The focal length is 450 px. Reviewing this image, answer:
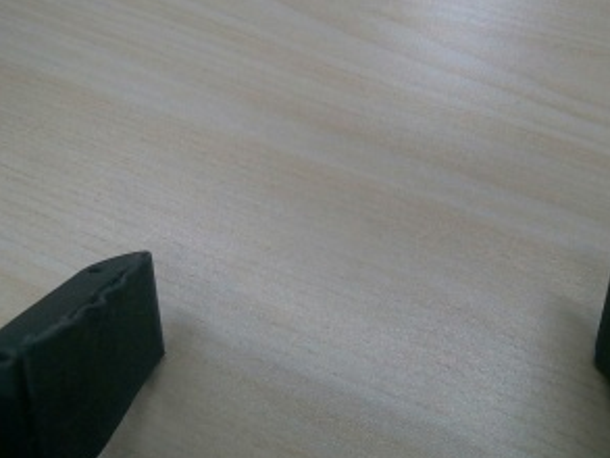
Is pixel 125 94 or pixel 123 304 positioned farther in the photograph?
pixel 125 94

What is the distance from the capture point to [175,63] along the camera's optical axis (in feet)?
0.471

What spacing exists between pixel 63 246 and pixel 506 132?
122 mm

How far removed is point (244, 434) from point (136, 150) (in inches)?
3.17

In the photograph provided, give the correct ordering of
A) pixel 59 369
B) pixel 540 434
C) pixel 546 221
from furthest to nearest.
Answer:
pixel 546 221
pixel 540 434
pixel 59 369

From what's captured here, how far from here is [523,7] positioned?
0.149 metres

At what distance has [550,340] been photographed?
3.90 inches

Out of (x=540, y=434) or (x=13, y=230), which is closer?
(x=540, y=434)

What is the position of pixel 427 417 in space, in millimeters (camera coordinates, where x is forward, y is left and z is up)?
(93, -26, -40)

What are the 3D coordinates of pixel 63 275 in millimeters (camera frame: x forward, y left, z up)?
(113, 58, -11)

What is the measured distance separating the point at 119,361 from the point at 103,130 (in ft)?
0.269

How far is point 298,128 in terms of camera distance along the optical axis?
0.130 meters

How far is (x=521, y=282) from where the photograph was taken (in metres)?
0.106

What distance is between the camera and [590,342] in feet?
0.323

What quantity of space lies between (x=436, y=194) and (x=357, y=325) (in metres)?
0.041

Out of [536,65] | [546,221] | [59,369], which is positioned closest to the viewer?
[59,369]

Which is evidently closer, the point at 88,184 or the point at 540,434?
the point at 540,434

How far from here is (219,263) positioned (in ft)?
0.367

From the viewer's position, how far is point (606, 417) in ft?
0.299

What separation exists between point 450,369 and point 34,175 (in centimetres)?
11.8

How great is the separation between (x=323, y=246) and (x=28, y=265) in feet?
0.237

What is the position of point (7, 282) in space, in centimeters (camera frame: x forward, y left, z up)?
(11.3, 7.1, -1.3)

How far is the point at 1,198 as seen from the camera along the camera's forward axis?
124 millimetres
